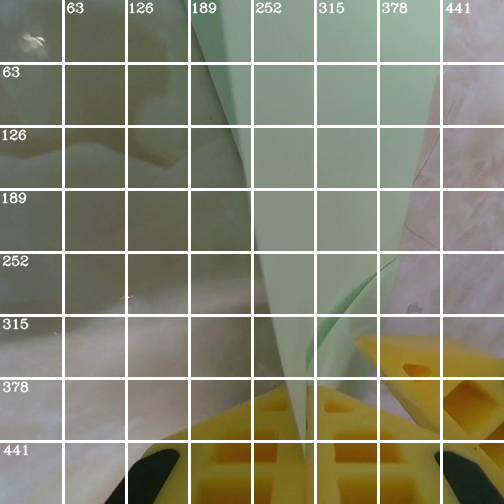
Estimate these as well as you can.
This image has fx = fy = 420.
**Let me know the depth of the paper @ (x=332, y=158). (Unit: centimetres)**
Roughly 12.0 centimetres.

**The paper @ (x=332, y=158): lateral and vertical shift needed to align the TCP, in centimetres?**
Adjust 0.7 centimetres to the right and 4.5 centimetres up.

